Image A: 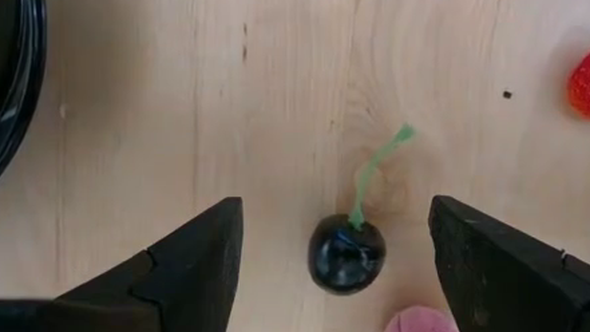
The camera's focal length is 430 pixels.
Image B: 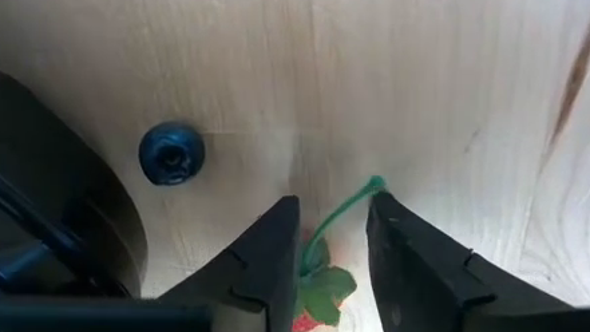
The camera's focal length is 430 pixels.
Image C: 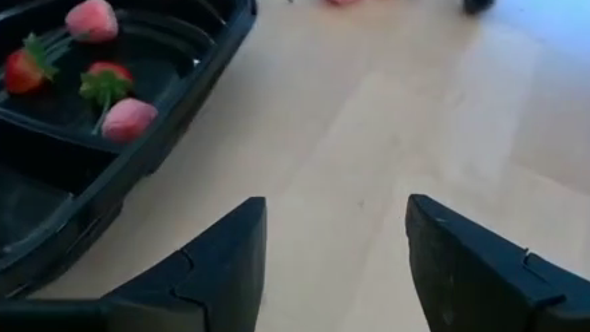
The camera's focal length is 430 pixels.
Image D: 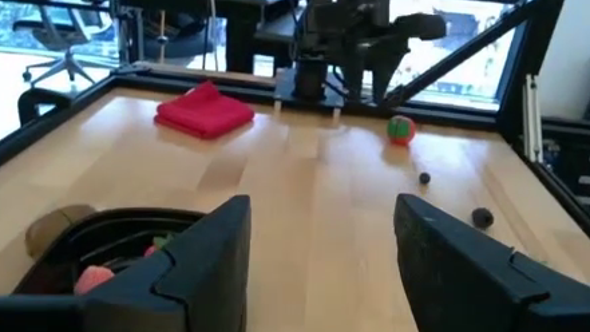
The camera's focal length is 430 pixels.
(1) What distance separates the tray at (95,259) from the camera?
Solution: 37 cm.
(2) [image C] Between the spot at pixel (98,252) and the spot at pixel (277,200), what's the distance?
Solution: 9 cm.
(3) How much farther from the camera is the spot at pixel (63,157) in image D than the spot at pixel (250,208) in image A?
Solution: 41 cm.
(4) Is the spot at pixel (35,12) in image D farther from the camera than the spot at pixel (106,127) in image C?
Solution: Yes.
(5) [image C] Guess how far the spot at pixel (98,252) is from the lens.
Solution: 19 cm.
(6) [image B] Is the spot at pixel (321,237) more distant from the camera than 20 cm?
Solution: No.
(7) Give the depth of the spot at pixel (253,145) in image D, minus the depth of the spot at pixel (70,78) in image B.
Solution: 54 cm.
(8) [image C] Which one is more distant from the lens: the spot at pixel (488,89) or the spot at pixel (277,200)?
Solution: The spot at pixel (488,89).
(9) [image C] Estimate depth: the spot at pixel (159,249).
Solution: 20 cm.
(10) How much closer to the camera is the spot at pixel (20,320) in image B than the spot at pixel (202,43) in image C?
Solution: 24 cm.
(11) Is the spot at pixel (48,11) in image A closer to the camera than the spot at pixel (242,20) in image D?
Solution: Yes.
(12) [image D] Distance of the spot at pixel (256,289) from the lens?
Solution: 39 cm.
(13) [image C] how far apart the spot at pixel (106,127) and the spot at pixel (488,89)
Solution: 23 cm.
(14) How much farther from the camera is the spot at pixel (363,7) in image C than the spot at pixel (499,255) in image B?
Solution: 22 cm.
